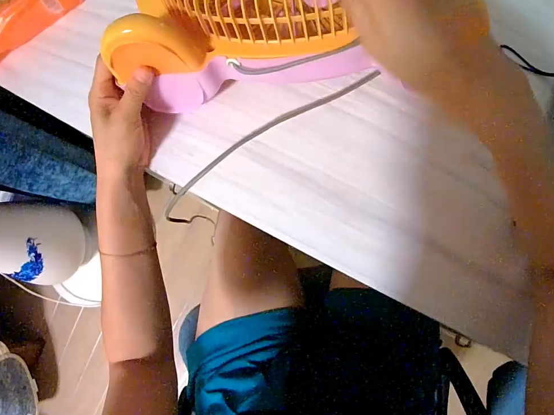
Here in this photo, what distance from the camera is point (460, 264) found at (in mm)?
284

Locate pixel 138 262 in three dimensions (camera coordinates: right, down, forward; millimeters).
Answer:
(-136, 54, 320)

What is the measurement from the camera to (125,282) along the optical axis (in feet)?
1.030

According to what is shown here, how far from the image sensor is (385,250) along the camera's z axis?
29.4cm

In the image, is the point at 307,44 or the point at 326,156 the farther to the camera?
the point at 326,156

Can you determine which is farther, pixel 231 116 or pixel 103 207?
pixel 231 116

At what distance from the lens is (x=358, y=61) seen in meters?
0.321

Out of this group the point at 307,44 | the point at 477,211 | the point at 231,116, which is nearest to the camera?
the point at 307,44

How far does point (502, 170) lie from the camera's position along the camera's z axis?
28.2 centimetres

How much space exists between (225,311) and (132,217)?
0.284 metres

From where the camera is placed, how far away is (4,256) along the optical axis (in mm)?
904

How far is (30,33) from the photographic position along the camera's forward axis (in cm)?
36.4

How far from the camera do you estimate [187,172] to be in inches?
12.66

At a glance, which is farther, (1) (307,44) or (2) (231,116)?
(2) (231,116)

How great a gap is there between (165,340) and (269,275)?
0.209m

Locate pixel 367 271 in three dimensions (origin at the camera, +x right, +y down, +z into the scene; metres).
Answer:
(0.080, 0.056, 0.294)

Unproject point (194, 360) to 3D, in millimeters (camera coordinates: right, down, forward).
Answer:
(-138, 264, 546)

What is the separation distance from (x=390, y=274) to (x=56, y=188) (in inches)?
31.70

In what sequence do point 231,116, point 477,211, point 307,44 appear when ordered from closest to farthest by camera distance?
1. point 307,44
2. point 477,211
3. point 231,116

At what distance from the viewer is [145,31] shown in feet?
0.722

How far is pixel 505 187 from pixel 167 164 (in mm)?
328

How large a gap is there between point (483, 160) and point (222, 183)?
248 mm

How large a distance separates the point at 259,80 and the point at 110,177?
0.170m
